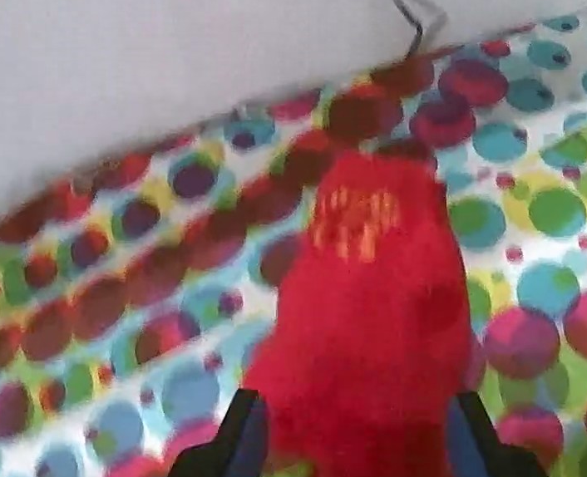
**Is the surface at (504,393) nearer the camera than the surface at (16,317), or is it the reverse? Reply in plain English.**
Of the surface at (16,317) and the surface at (504,393), the one nearer the lens is the surface at (504,393).

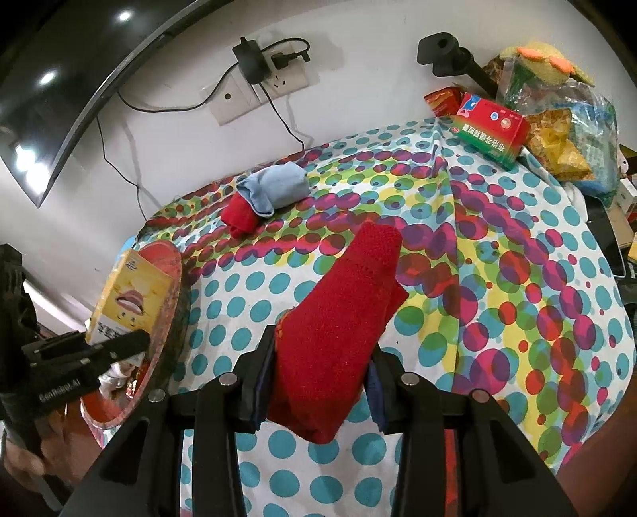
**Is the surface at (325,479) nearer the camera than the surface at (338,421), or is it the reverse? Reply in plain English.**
Of the surface at (338,421) and the surface at (325,479), the one nearer the lens is the surface at (338,421).

